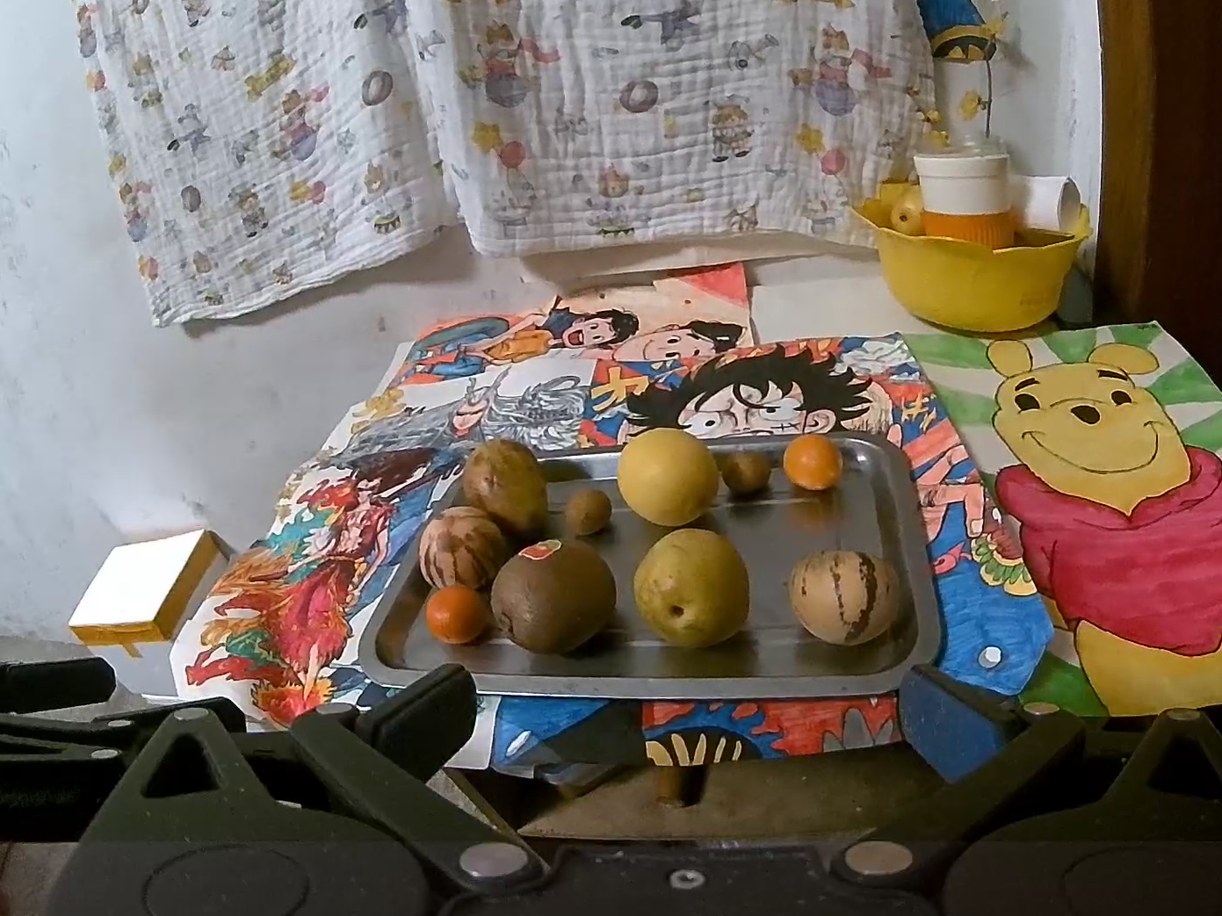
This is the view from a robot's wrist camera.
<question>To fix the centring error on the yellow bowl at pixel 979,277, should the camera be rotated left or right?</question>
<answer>right</answer>
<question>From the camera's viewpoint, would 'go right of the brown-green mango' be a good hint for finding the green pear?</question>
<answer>yes</answer>
